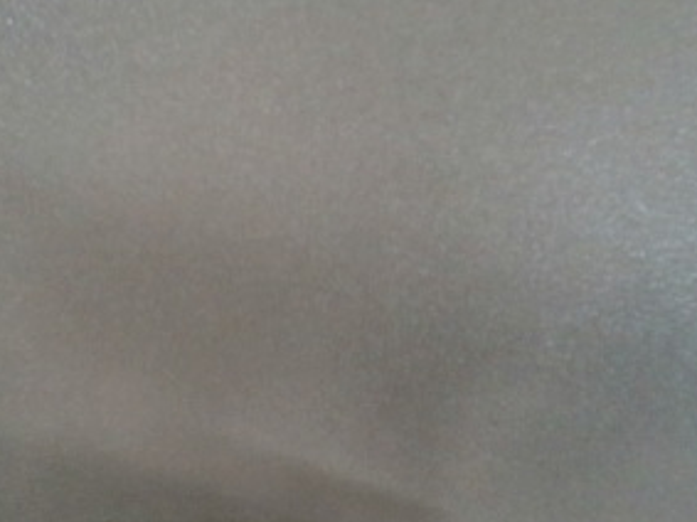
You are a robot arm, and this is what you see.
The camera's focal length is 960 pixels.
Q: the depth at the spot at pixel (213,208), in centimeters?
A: roughly 14.3 cm
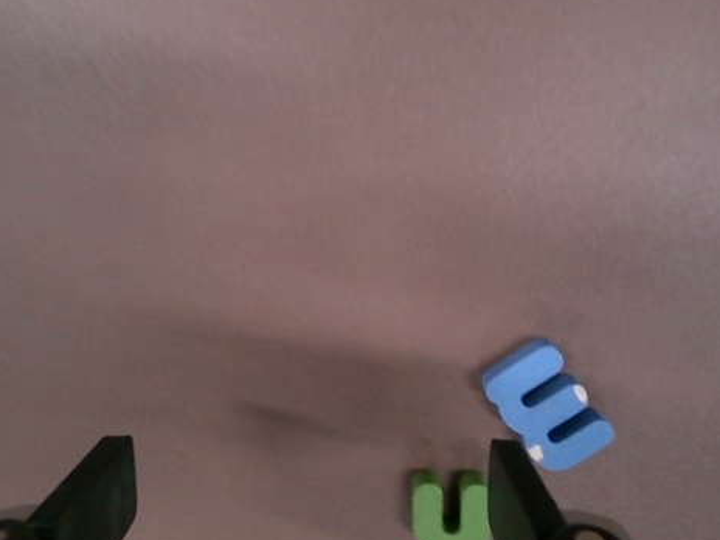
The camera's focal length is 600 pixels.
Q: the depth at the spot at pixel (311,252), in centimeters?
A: roughly 17.5 cm
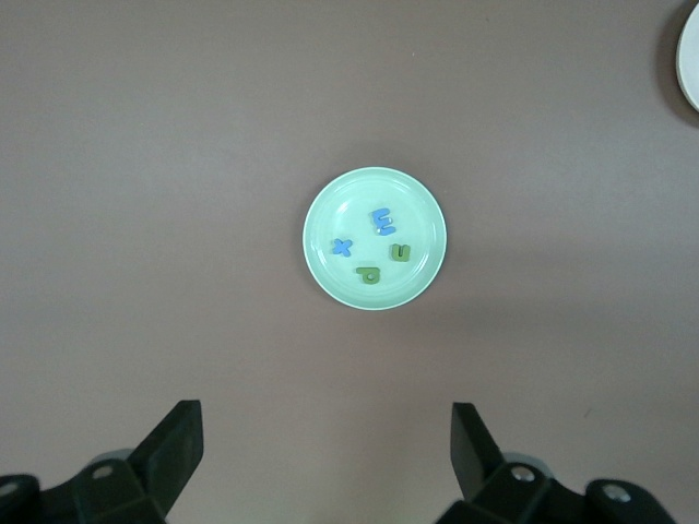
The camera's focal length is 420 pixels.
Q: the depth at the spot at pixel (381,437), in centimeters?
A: roughly 66.1 cm
